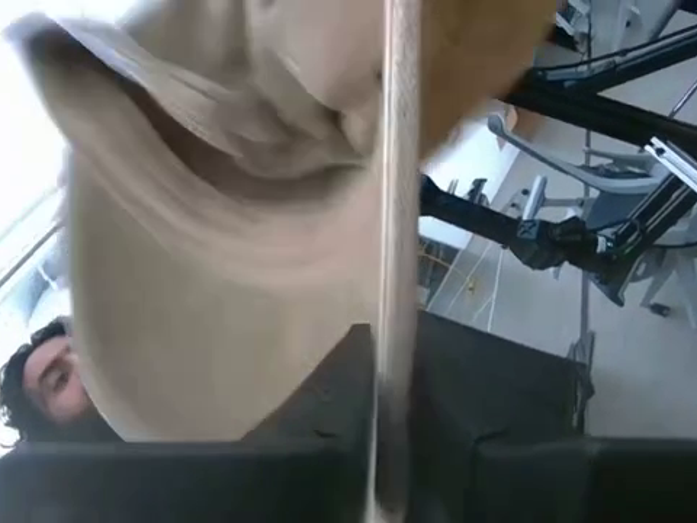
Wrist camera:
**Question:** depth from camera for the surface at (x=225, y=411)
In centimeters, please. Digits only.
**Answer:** 16.6

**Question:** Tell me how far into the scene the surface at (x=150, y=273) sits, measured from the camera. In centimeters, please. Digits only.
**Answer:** 17.4

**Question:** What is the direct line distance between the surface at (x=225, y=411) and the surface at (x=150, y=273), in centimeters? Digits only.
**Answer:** 5.8

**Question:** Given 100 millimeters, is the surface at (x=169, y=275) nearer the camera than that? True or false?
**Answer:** false

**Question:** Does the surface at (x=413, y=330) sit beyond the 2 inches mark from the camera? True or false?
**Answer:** true

